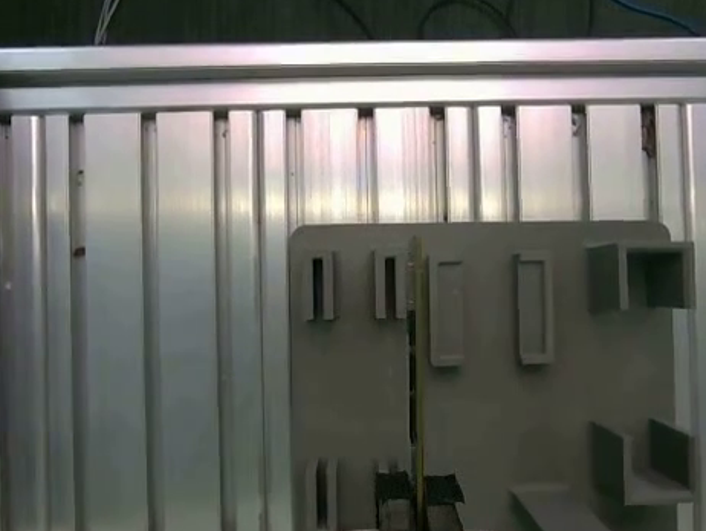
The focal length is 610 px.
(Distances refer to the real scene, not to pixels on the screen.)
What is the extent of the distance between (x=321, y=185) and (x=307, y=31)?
0.935 meters

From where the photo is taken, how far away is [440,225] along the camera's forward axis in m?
0.325

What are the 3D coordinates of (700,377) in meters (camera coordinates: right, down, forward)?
(0.193, 0.062, 0.327)

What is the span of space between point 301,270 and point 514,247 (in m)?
0.114

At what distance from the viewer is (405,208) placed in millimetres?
332

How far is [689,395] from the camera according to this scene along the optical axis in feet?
1.071

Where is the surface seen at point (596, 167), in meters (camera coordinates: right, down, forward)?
(0.136, -0.055, 0.332)

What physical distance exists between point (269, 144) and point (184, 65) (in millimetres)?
63

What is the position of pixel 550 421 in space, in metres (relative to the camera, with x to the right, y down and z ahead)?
(0.106, 0.084, 0.320)

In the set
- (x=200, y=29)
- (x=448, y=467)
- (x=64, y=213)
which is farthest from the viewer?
(x=200, y=29)

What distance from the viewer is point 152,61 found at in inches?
13.15

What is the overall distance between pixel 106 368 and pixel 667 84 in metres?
0.348

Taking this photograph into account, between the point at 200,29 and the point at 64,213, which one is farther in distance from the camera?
the point at 200,29

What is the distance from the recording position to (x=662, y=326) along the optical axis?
32.3cm

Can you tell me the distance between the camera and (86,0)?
118.7 centimetres

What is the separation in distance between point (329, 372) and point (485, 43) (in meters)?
0.200

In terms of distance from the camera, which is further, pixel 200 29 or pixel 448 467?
pixel 200 29

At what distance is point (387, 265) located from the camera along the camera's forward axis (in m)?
0.308

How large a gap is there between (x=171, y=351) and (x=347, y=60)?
0.185 meters

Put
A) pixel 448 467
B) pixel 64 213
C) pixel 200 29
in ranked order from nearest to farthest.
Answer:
pixel 448 467 → pixel 64 213 → pixel 200 29

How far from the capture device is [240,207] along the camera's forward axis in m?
0.336

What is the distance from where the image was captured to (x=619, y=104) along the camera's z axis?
0.335 metres

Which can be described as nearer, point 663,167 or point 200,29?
point 663,167
